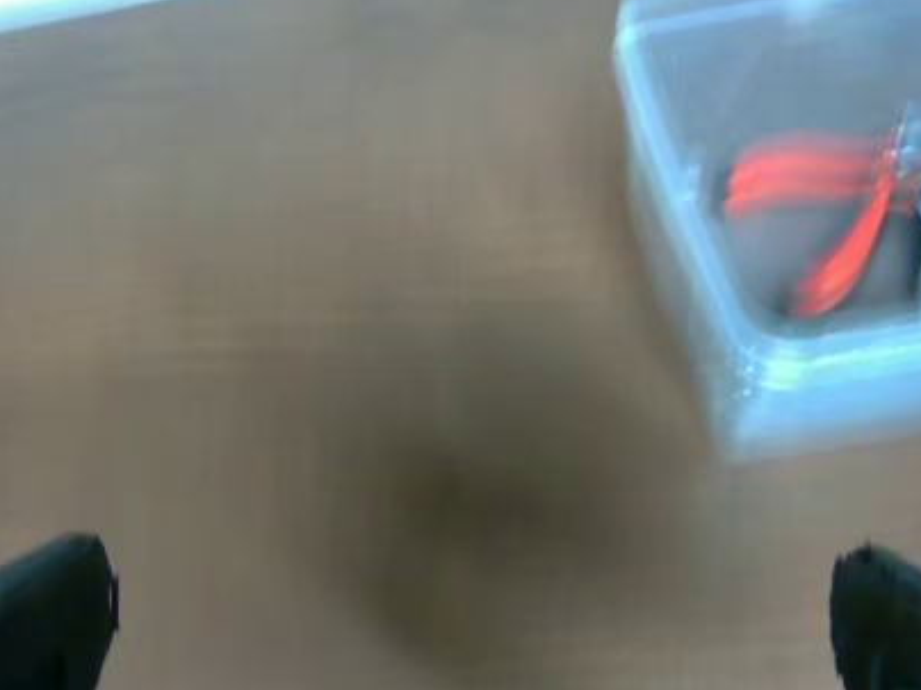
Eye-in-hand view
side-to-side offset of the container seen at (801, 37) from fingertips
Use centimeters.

Roughly 14.8 cm right.

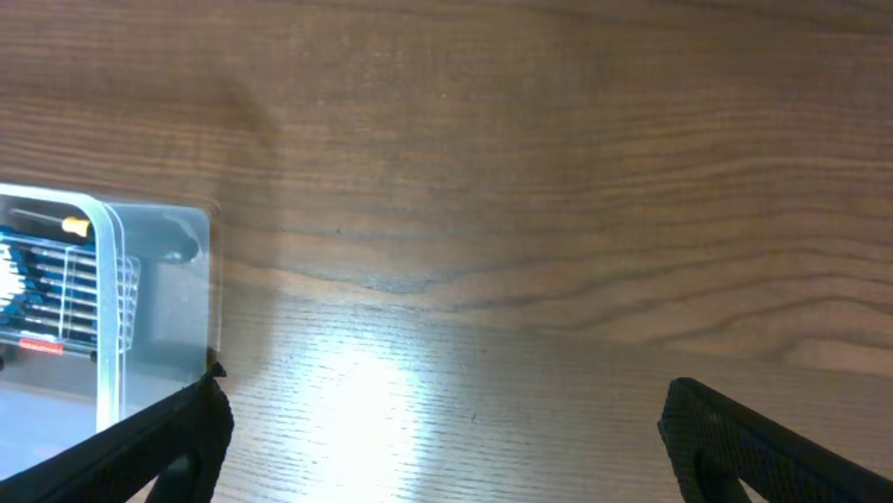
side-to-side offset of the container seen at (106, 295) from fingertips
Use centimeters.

Roughly 16.9 cm left.

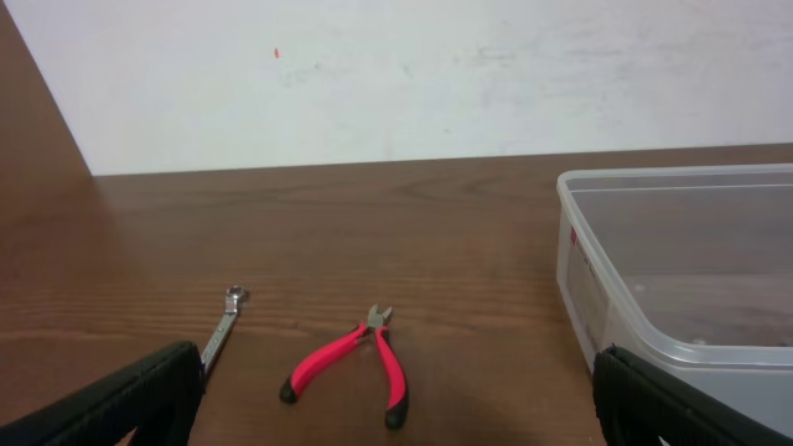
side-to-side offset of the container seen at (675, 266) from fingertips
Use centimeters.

Roughly 24.5 cm right.

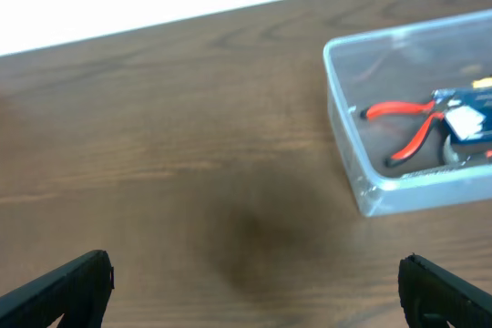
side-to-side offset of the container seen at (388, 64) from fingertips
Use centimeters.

Roughly 15.7 cm right.

